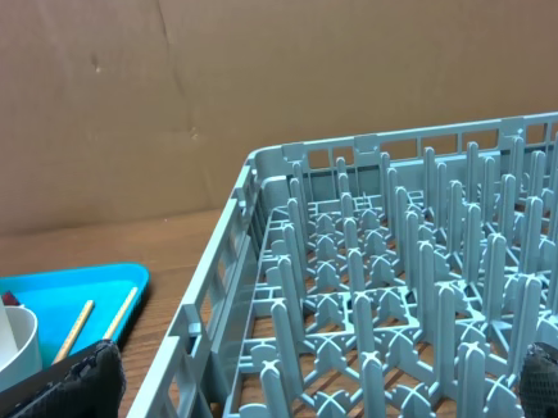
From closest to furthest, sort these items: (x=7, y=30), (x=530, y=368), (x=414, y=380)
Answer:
(x=530, y=368) → (x=414, y=380) → (x=7, y=30)

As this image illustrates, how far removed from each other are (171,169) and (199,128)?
3.10 inches

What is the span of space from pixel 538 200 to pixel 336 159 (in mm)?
257

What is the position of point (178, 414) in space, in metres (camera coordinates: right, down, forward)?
(-0.054, 0.113, 0.233)

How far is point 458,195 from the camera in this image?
1.299 ft

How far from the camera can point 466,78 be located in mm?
542

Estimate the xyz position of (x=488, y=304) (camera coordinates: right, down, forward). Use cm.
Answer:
(16.6, 7.6, 31.3)

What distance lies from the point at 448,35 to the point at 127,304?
0.499 metres

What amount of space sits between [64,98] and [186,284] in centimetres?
32.2

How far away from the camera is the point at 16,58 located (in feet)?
1.880

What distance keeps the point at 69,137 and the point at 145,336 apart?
35.2cm

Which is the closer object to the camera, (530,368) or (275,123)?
(530,368)

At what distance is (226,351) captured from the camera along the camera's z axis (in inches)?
12.06

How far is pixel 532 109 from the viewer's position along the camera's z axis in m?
0.553

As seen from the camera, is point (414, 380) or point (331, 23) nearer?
point (414, 380)

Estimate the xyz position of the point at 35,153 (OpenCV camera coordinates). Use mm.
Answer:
(-348, -80, 633)

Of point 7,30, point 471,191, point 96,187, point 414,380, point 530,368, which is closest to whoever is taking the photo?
point 530,368

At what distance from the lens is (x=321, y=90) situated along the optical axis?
1.847ft

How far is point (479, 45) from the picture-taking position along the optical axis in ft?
1.718

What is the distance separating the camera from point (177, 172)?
0.631 m

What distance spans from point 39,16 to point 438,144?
1.735ft

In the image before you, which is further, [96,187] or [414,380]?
[96,187]

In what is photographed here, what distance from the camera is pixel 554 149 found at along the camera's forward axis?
468 mm
